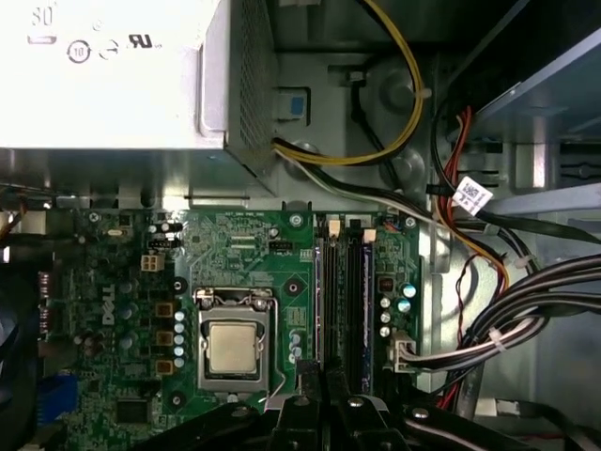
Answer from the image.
Estimate depth: pixel (x=118, y=81). (Unit: mm) Leave out the unit.
99
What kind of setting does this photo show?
The inside of a desktop computer case
How much distance separates the camera from pixel (x=54, y=389) (mm)? Leave out the unit.
227
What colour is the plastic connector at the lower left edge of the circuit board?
The connector is blue.
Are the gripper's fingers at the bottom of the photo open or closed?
Closed, or very nearly so
Work out how far pixel (x=582, y=127) is from the processor socket near (x=232, y=344). (Unit: mm) Leave out the unit.
236
Distance, pixel (x=547, y=383) to pixel (x=54, y=389) (mm)? Leave out the unit.
320
